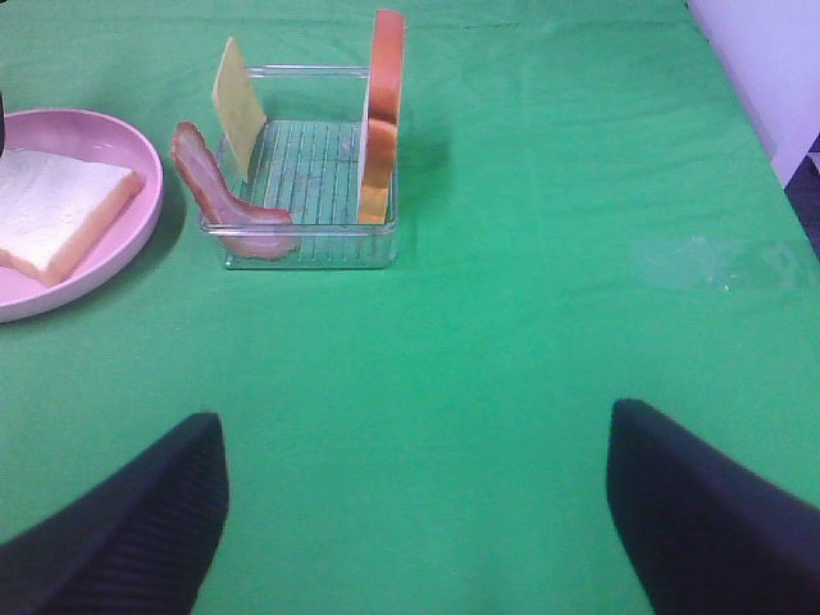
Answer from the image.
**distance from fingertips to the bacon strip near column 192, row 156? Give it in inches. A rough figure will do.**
14 in

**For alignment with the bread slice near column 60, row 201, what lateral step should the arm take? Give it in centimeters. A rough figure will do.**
Left: 24 cm

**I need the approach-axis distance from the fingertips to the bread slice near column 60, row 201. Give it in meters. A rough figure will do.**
0.36 m

